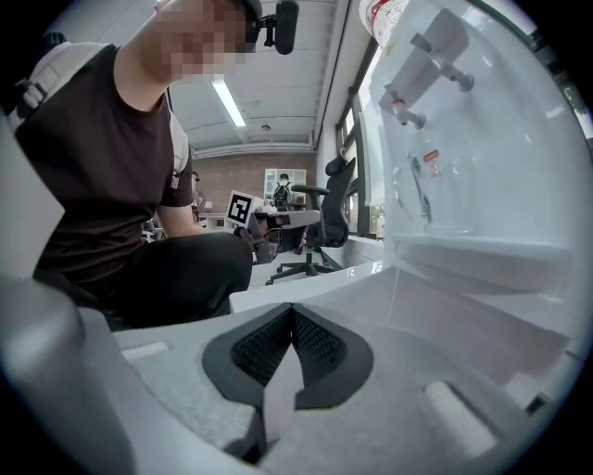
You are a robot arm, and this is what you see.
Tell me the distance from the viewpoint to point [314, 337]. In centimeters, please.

roughly 7.8 cm

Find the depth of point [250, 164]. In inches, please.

roughly 163.0 in

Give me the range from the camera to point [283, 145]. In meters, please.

roughly 3.879 m

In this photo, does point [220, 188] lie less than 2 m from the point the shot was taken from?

no

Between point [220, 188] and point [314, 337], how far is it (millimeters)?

roughly 5100 mm

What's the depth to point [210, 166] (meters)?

roughly 4.175 m

